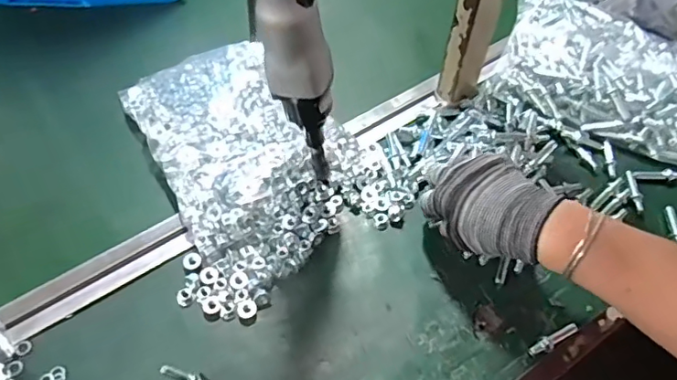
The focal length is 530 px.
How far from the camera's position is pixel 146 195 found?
1.836 feet

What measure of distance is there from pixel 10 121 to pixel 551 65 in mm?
608

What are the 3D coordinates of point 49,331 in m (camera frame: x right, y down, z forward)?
(-0.253, 0.124, 0.465)

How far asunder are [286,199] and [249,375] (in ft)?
0.548

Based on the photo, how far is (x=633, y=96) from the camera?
0.578m

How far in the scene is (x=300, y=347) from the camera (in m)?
0.465

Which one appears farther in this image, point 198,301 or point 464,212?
point 198,301

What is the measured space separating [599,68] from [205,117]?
0.437 metres

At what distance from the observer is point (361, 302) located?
0.490 metres

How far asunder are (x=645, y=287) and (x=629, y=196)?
0.185m

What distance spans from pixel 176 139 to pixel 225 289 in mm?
169

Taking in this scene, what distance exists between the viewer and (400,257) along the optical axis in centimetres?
51.3

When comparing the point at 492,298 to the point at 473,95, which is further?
the point at 473,95

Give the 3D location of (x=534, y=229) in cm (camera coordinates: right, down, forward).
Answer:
(14.9, 3.0, 40.5)

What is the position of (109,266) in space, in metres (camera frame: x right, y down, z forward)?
(-0.222, 0.074, 0.515)

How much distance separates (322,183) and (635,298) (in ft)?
0.950

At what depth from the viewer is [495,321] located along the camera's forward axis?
1.569ft

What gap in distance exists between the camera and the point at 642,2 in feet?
2.109

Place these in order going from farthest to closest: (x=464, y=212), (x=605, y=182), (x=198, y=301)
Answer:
1. (x=605, y=182)
2. (x=198, y=301)
3. (x=464, y=212)

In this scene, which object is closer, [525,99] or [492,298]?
[492,298]

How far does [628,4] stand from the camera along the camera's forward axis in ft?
2.176

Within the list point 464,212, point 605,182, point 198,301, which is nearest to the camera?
point 464,212

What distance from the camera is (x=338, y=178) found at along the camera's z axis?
542 mm
